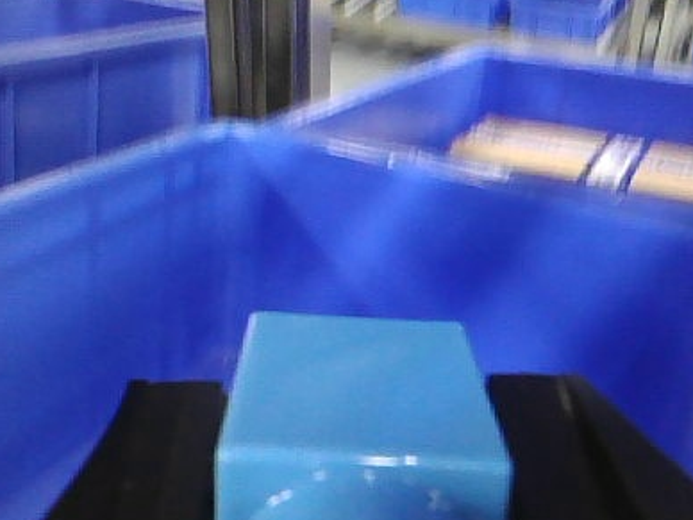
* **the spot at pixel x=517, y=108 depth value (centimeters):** 89.2
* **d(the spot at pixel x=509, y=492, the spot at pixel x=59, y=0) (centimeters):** 101.9
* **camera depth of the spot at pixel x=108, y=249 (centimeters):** 45.4
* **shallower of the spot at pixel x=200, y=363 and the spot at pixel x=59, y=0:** spot at pixel x=200, y=363
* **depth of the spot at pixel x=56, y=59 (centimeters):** 67.2
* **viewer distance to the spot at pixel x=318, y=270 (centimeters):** 54.7
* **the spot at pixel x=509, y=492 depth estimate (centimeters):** 9.2
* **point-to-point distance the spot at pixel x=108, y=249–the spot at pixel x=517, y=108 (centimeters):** 55.1
